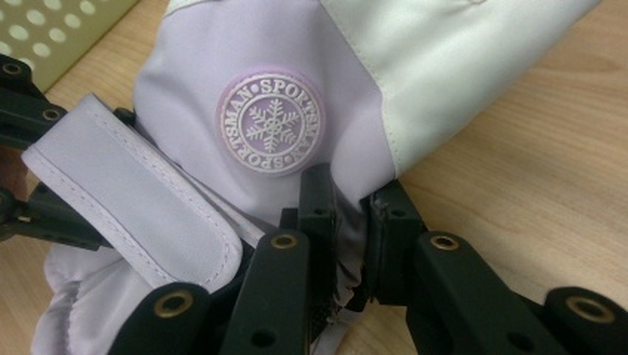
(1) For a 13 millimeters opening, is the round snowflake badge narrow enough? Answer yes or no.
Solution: No.
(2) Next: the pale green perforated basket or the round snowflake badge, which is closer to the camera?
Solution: The round snowflake badge.
